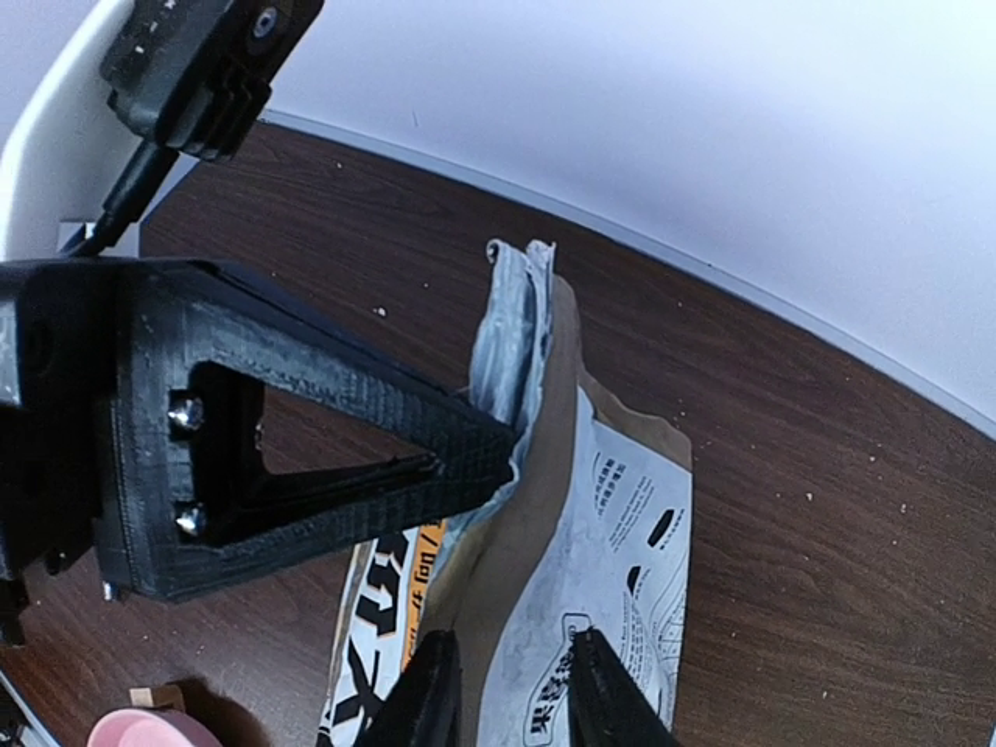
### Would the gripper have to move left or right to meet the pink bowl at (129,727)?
Hmm, left.

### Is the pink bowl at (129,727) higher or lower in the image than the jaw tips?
In the image, the pink bowl at (129,727) appears lower than the jaw tips.

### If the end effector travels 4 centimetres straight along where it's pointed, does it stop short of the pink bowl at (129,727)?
Yes.

